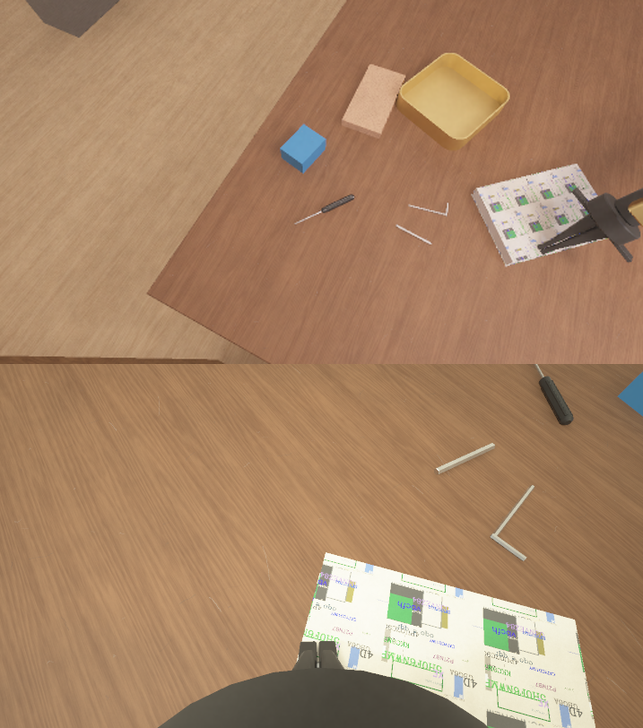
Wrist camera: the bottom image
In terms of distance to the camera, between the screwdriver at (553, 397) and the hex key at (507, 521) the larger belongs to the screwdriver.
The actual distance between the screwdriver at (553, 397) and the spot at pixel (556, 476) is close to 4 inches.
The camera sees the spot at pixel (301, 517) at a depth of 10 inches.
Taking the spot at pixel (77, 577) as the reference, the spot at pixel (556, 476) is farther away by 4 inches.
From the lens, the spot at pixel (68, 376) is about 11 inches away.
